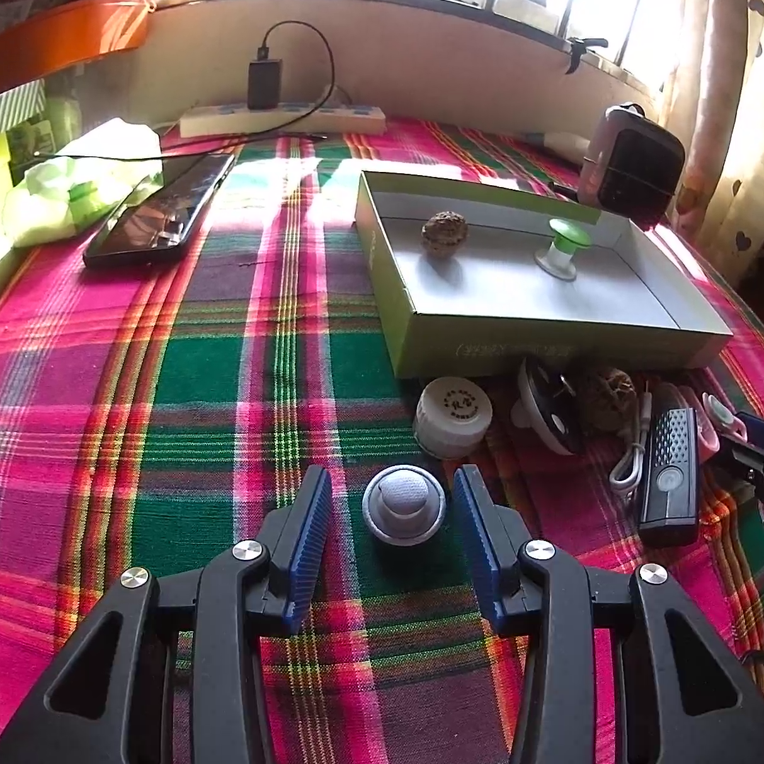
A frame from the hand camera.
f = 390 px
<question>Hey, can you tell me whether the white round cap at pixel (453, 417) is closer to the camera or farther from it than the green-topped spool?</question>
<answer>Closer</answer>
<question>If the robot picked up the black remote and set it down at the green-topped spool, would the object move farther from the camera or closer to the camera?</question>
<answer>Farther</answer>
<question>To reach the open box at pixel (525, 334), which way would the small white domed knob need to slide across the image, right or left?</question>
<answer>Right</answer>
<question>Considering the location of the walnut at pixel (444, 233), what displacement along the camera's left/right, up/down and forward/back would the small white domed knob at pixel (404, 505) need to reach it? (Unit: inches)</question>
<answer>Right 1.1 inches, up 4.6 inches, forward 4.3 inches</answer>
